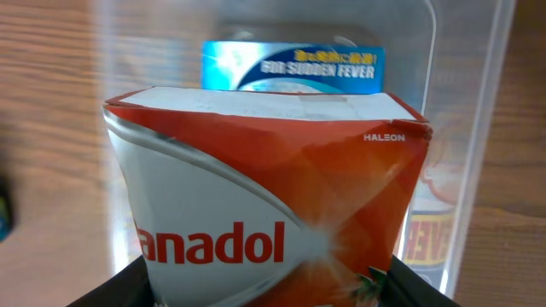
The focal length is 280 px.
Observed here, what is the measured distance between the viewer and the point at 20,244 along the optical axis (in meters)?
0.229

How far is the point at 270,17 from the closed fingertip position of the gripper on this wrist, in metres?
0.149

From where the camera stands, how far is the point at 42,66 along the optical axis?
19.6cm

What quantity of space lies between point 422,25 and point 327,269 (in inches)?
7.00

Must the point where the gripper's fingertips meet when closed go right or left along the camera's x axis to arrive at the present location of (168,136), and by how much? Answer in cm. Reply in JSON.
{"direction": "left", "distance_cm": 2.0}

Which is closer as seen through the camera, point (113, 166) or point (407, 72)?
point (407, 72)

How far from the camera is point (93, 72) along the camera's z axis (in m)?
0.195

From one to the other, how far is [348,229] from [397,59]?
0.157 metres

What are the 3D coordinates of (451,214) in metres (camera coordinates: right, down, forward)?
(0.133, 0.046, 0.201)

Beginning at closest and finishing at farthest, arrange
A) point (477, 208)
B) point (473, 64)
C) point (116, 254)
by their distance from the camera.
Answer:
point (473, 64)
point (477, 208)
point (116, 254)

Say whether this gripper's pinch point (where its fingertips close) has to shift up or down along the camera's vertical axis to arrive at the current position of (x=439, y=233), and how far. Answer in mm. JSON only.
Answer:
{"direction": "down", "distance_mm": 26}

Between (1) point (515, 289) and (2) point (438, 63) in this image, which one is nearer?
(2) point (438, 63)

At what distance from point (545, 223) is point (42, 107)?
37.7 cm

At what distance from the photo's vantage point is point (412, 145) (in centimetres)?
6.0

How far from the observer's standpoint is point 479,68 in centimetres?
17.9

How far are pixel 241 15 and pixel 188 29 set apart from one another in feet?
0.122

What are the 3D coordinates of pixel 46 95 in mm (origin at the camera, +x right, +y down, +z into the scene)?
(-164, -42, 201)

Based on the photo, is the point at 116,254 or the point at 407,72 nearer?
the point at 407,72

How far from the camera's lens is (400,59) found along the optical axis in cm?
18.1

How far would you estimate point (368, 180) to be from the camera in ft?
0.197

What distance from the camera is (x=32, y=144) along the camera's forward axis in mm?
210

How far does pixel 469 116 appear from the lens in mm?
186

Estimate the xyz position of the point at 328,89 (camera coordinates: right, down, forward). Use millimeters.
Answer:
(33, -36, 158)

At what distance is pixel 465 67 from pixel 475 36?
2.0cm

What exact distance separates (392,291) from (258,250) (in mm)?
34

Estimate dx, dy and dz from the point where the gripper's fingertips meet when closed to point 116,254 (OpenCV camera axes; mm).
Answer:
(-126, 49, 131)

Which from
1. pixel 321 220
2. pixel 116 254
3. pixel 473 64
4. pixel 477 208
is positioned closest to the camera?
pixel 321 220
